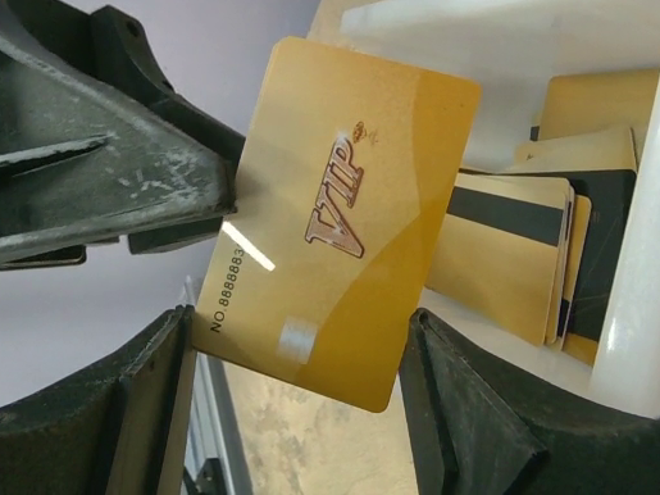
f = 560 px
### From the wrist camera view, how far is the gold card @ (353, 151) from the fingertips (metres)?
0.041

